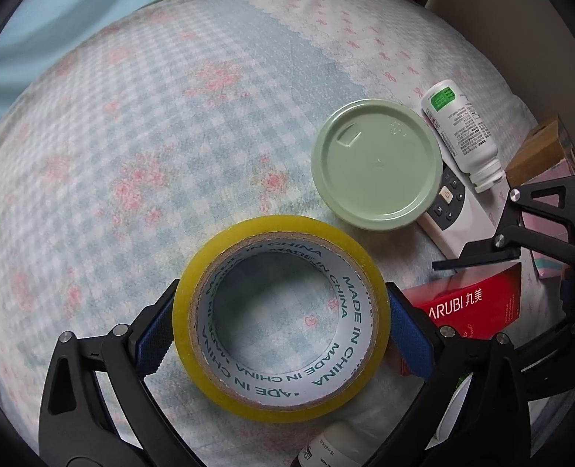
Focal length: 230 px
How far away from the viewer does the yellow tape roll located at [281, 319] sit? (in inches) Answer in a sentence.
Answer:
The yellow tape roll located at [281, 319] appears at a camera distance of 4.8 in.
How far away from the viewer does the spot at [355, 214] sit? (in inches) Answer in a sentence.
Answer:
The spot at [355, 214] appears at a camera distance of 4.2 in.
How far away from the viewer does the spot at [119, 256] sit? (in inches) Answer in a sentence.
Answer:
The spot at [119, 256] appears at a camera distance of 4.4 in.
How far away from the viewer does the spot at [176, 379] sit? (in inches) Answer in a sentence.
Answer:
The spot at [176, 379] appears at a camera distance of 4.0 in.
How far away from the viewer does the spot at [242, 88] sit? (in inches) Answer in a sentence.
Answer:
The spot at [242, 88] appears at a camera distance of 5.9 in.
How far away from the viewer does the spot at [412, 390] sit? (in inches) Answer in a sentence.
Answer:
The spot at [412, 390] appears at a camera distance of 4.7 in.
